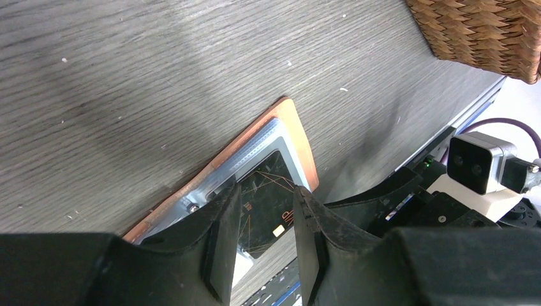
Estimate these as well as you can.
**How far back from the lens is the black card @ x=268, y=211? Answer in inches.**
About 7 inches.

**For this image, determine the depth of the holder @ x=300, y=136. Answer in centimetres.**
About 18 centimetres.

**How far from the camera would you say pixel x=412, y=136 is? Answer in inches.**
About 13 inches.

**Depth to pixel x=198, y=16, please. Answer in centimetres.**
About 11 centimetres.

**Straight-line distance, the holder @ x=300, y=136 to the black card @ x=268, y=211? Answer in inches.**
About 2 inches.

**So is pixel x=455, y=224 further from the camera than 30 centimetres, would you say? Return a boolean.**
False

